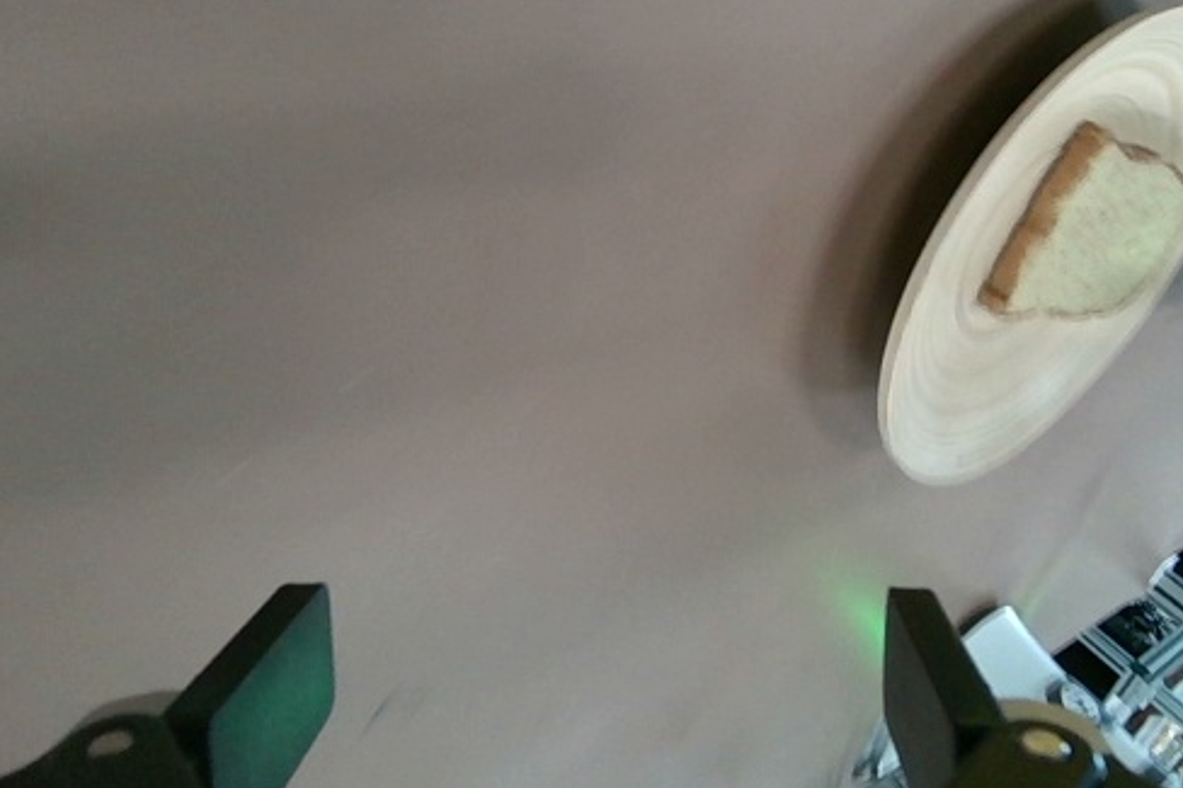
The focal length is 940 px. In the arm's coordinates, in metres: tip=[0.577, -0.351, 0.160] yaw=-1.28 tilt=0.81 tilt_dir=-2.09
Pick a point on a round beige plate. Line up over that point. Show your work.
Round beige plate: at (975, 384)
Where the gripper would land: (298, 238)
Offset right in the image ~ 0.336 m
Offset up in the image ~ -0.231 m
Image right, in the arm's axes = (cos(yaw), sin(yaw)) = (cos(-1.28), sin(-1.28)) = (0.287, -0.958)
Image up, in the arm's axes = (-sin(yaw), cos(yaw)) = (0.958, 0.287)
Move = offset right * image right + offset up * image up = 0.336 * (0.287, -0.958) + (-0.231) * (0.958, 0.287) = (-0.125, -0.388) m
Goal = tip + move = (0.577, -0.351) + (-0.125, -0.388) = (0.452, -0.739) m
Distance to move = sqrt((-0.125)**2 + (-0.388)**2) = 0.408 m
Lined up to begin with (within 0.02 m)? 0.408 >= 0.02, so no
